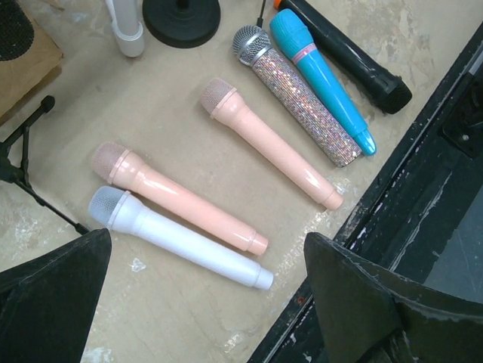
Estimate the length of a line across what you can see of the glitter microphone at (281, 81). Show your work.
Real span ≈ 22.8 cm
Edge pixels: (239, 29), (347, 163)
Apparent span = √((347 − 239)² + (163 − 29)²) = 172 px
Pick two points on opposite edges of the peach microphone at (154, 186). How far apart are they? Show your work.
Real span ≈ 23.0 cm
Edge pixels: (95, 153), (265, 248)
Apparent span = √((265 − 95)² + (248 − 153)²) = 195 px
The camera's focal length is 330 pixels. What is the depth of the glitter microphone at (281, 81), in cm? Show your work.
Distance = focal length × real span / apparent span = 330 × 22.8 / 172 = 43.7 cm
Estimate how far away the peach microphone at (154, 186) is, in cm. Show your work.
Distance = focal length × real span / apparent span = 330 × 23.0 / 195 = 38.9 cm
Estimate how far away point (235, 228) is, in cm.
39.2
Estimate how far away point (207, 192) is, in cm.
42.8
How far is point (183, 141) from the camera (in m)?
0.43
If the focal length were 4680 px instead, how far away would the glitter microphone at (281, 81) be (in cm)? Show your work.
Distance = focal length × real span / apparent span = 4680 × 22.8 / 172 = 620.4 cm
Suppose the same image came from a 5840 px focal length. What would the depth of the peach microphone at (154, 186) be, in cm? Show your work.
Distance = focal length × real span / apparent span = 5840 × 23.0 / 195 = 688.8 cm
